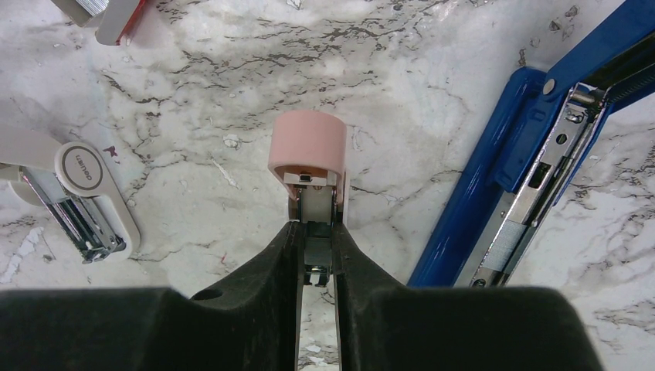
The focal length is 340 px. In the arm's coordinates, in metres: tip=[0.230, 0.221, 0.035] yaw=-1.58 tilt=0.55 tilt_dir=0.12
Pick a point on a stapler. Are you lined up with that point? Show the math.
Stapler: pixel (55, 173)
Where the gripper would land: (318, 227)
Offset right in the image ≈ -0.112 m
Offset up in the image ≈ 0.027 m
Image right, in the arm's axes = (cos(yaw), sin(yaw)) = (cos(-1.58), sin(-1.58)) = (-0.009, -1.000)
Image up, in the arm's axes = (-sin(yaw), cos(yaw)) = (1.000, -0.009)
Move = offset right × image right + offset up × image up = -0.112 × (-0.009, -1.000) + 0.027 × (1.000, -0.009) = (0.028, 0.112) m
Goal = tip + move = (0.230, 0.221) + (0.028, 0.112) = (0.258, 0.333) m
Length of the move = √(0.028² + 0.112²) = 0.115 m
Lined up (within 0.02 m)? 0.115 ≥ 0.02, so no
